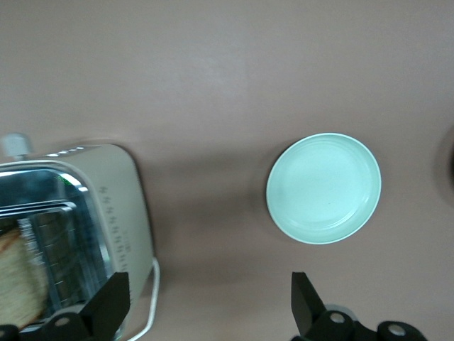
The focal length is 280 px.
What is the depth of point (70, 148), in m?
0.459
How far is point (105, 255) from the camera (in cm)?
31.5
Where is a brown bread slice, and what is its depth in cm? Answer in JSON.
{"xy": [18, 280], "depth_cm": 30.8}
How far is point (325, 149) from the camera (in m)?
0.469
